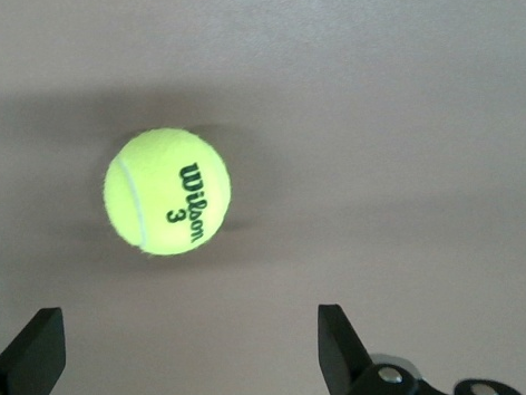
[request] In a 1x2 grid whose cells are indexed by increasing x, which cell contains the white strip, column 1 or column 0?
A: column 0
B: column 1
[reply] A
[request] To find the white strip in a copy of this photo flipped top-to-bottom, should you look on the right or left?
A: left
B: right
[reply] A
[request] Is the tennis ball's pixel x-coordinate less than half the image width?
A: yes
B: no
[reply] A
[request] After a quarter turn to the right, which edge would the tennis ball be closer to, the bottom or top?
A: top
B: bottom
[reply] A
